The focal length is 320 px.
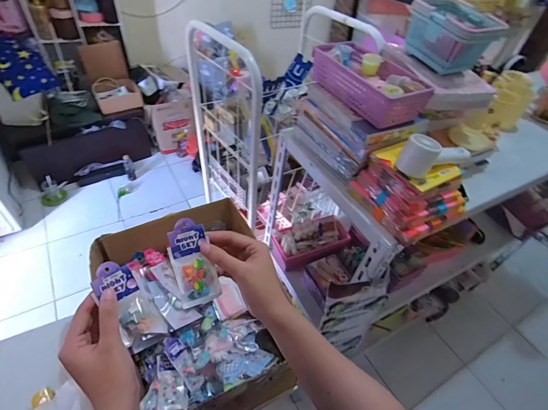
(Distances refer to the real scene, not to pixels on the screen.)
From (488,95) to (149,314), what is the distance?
0.816 meters

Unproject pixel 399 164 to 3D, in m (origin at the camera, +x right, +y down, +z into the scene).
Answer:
(0.217, -0.071, 0.557)

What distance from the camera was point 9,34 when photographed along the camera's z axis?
1784mm

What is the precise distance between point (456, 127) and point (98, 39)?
2.144m

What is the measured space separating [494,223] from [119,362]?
4.666 feet

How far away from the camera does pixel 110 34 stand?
6.608 feet

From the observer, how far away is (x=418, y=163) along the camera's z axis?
1.762ft

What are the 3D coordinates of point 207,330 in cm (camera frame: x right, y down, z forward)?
(-14.5, 27.5, 70.7)

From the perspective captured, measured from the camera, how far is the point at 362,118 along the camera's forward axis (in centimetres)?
62.2

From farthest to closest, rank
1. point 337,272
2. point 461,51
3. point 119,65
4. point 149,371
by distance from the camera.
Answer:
point 119,65, point 337,272, point 149,371, point 461,51

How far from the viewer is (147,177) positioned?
2.176 m

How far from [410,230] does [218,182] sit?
0.854 metres

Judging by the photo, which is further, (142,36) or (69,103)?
(142,36)

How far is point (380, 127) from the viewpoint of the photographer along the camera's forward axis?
597 millimetres

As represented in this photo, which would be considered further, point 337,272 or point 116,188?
point 116,188

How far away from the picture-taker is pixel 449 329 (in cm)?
156.6

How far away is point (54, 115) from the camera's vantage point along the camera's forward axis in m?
1.861

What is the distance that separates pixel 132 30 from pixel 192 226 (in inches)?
95.68

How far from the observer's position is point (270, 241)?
3.524ft

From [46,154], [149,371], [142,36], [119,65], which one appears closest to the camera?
[149,371]

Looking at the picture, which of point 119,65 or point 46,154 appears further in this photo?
point 119,65

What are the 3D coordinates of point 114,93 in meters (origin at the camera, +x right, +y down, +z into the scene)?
(-1.029, -0.720, 2.075)

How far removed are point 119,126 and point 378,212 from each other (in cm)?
192.5
